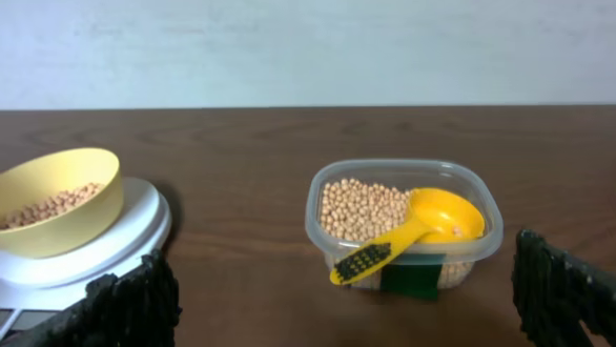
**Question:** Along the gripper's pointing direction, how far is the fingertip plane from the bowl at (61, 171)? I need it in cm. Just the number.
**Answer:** 23.4

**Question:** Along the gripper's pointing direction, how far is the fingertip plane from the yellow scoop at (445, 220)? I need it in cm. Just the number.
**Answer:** 18.7

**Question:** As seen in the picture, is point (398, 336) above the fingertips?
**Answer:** no

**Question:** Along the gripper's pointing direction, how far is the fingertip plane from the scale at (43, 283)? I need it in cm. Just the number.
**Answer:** 14.0

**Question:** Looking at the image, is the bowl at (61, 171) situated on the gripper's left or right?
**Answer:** left

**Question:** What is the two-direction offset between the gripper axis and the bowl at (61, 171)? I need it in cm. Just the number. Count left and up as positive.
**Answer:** (28.0, -8.8)

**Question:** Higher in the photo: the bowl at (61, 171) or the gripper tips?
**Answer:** the bowl at (61, 171)

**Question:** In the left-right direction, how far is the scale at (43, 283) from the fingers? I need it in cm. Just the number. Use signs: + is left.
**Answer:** 24.4

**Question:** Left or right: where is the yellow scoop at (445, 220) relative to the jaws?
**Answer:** right

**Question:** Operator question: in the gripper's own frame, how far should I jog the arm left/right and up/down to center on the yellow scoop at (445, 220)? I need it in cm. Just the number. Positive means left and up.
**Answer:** (-10.1, -11.1)

